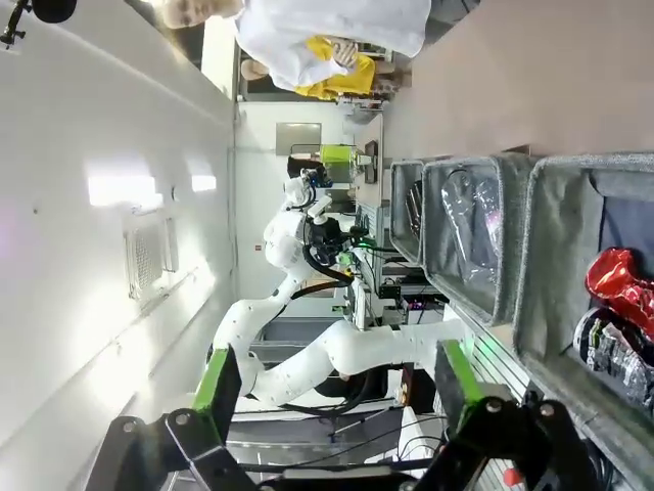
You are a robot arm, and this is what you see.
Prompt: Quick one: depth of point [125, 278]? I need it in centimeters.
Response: Approximately 231.5 cm

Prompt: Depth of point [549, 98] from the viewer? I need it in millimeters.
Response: Approximately 397 mm

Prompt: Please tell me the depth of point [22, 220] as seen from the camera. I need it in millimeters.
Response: Approximately 1368 mm

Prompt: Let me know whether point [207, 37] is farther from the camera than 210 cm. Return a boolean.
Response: True

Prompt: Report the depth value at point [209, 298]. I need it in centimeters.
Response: Approximately 386.7 cm

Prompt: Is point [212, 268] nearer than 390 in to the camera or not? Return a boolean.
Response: True

